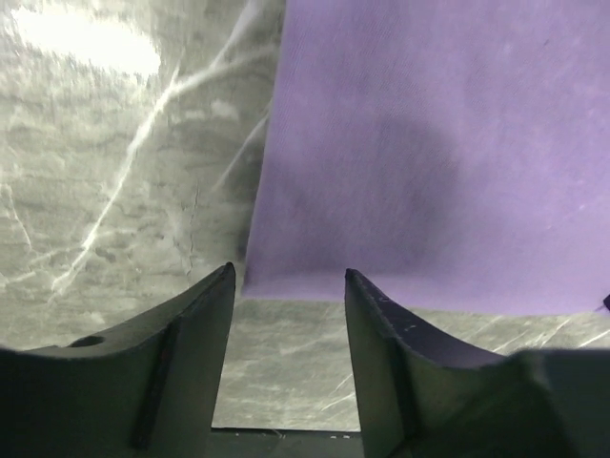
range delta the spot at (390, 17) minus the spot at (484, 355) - 37 mm
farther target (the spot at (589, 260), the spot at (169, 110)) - the spot at (589, 260)
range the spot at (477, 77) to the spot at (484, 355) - 93 mm
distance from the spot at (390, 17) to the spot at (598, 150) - 102 mm
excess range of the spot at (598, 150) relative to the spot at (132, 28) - 42 mm
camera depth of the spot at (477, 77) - 122 mm
